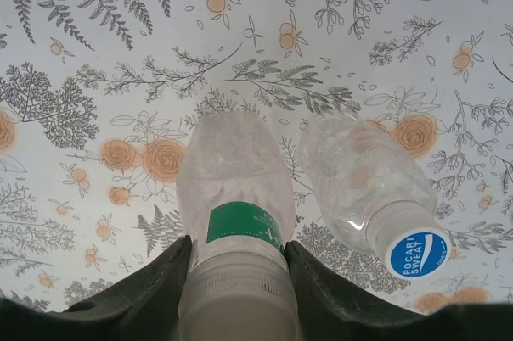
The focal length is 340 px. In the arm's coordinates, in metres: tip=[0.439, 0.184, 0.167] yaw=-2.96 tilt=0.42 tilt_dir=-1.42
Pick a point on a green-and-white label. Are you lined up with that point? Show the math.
Green-and-white label: pixel (243, 222)
Going straight down, the gripper lands at: (238, 245)
Gap right in the picture ≈ 0.002 m
Gap up in the picture ≈ 0.016 m
Picture right, in the arm's axes = (cos(yaw), sin(yaw)) = (cos(-2.96), sin(-2.96)) = (-0.984, -0.181)
Picture up, in the arm's axes = (-sin(yaw), cos(yaw)) = (0.181, -0.984)
Move = gap right × picture right + gap up × picture up = 0.002 × (-0.984, -0.181) + 0.016 × (0.181, -0.984) = (0.001, -0.016) m
Target = tip + move = (0.439, 0.184) + (0.001, -0.016) = (0.440, 0.168) m
Distance to move = √(0.001² + (-0.016)²) = 0.016 m
Lined up (within 0.02 m)? 0.016 < 0.02, so yes
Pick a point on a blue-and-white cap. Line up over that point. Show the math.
Blue-and-white cap: pixel (418, 254)
Going straight down, the gripper lands at: (238, 245)
Gap right in the picture ≈ 0.079 m
Gap up in the picture ≈ -0.002 m
Picture right, in the arm's axes = (cos(yaw), sin(yaw)) = (cos(-2.96), sin(-2.96)) = (-0.984, -0.181)
Picture up, in the arm's axes = (-sin(yaw), cos(yaw)) = (0.181, -0.984)
Move = gap right × picture right + gap up × picture up = 0.079 × (-0.984, -0.181) + (-0.002) × (0.181, -0.984) = (-0.078, -0.012) m
Target = tip + move = (0.439, 0.184) + (-0.078, -0.012) = (0.361, 0.172) m
Distance to move = √((-0.078)² + (-0.012)²) = 0.079 m
Lined up to begin with (within 0.02 m)? 0.079 ≥ 0.02, so no
